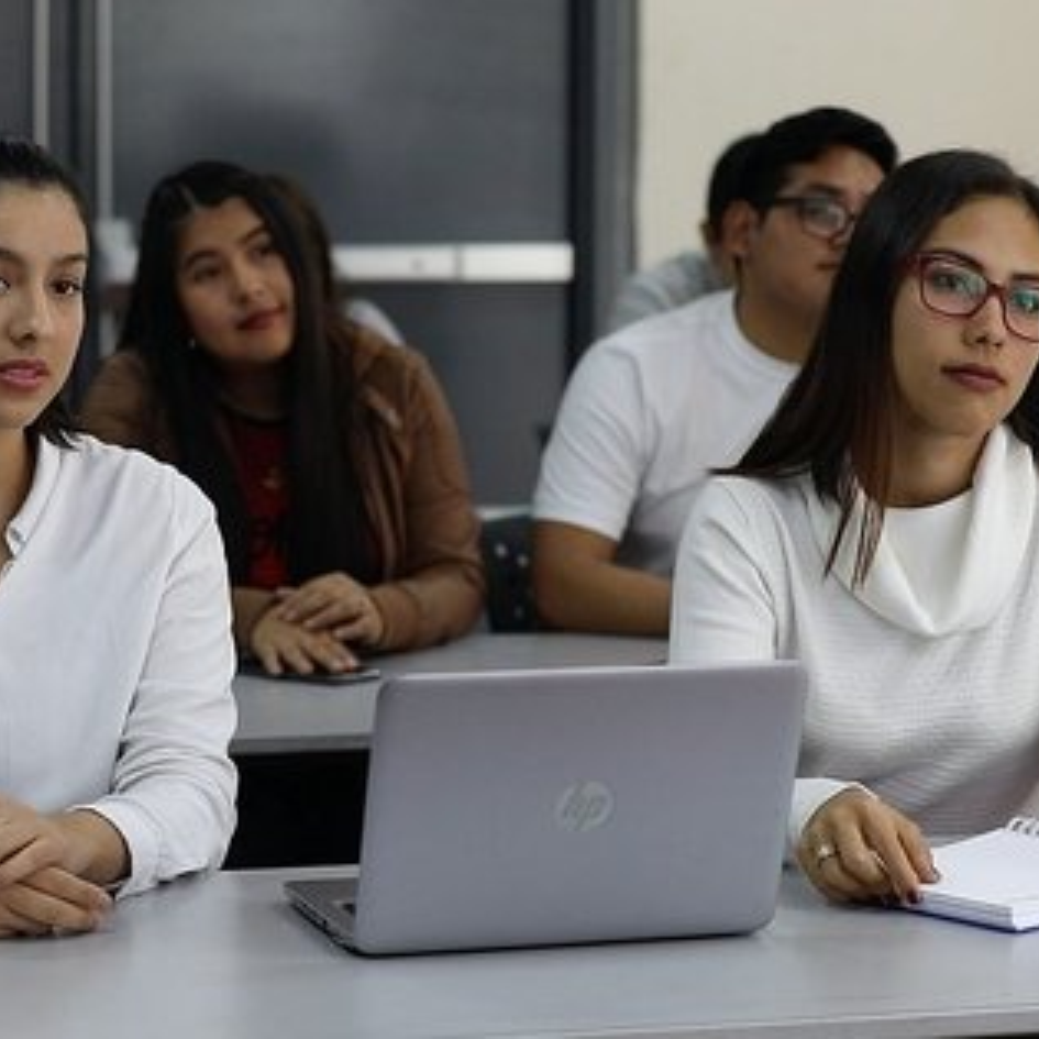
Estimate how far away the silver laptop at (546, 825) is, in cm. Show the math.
Edge pixels: (286, 887), (784, 867)
True size ≈ 37.3 cm
Size in the image = sqrt((784 - 286)^2 + (887 - 867)^2) = 498 px
Focal length ≈ 2950 px
Distance from the camera = focal length * true size / size in the image = 2950 * 37.3 / 498 = 221.0 cm
